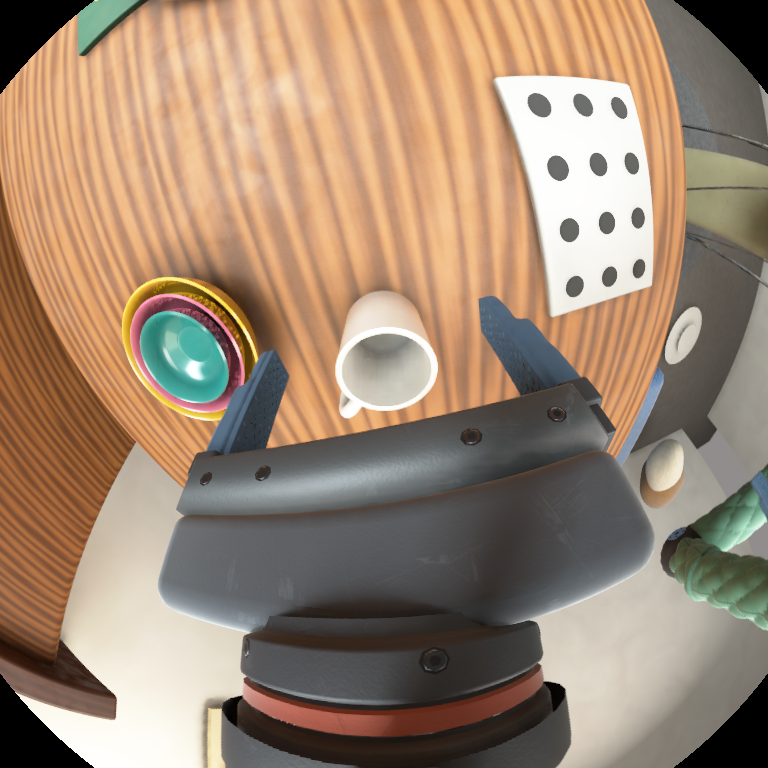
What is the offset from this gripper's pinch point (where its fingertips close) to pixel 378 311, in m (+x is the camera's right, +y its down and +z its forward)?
(0.000, -0.025, 0.041)

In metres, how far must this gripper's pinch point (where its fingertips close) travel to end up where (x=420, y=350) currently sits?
0.08

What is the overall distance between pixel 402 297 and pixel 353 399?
3.59 inches

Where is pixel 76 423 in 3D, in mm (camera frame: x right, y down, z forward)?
(-546, 70, 302)

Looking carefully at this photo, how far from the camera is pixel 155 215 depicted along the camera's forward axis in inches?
6.59

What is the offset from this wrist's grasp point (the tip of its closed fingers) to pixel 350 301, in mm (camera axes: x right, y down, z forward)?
(-25, -45, 86)

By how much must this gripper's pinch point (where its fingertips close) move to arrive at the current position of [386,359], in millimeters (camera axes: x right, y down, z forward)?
(6, 2, 106)

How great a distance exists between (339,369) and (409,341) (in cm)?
9.1

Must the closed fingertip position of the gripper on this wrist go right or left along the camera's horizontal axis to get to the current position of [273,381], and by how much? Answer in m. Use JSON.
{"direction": "left", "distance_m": 0.053}

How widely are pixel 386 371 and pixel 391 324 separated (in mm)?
73

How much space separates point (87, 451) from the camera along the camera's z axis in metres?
0.31

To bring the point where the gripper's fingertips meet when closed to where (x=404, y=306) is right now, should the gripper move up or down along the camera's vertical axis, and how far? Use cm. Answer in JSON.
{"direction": "up", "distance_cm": 3.3}

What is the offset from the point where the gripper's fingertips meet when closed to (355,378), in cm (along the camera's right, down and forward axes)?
(-1.8, 2.0, 6.8)

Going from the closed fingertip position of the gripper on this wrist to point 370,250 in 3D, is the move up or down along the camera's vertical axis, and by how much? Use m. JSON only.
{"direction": "up", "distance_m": 0.080}

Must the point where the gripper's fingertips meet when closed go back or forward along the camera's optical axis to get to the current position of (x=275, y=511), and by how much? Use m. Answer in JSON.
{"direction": "back", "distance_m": 0.093}

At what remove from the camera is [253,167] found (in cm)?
16.0

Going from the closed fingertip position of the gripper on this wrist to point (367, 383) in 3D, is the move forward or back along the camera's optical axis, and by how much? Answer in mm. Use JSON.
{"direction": "forward", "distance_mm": 75}

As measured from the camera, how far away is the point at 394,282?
0.23 meters

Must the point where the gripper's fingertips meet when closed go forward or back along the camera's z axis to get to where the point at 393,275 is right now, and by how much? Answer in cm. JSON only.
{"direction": "forward", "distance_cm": 7.4}

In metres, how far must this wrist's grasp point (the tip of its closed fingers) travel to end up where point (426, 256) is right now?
0.11
